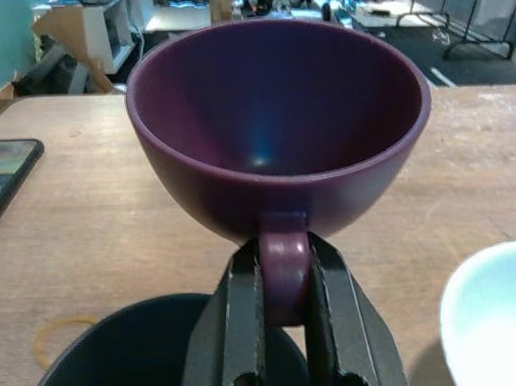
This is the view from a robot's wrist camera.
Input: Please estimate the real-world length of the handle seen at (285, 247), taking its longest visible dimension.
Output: 2.6 centimetres.
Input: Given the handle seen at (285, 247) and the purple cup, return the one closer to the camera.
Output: The handle.
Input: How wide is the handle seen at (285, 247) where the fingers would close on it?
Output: 1.1 centimetres.
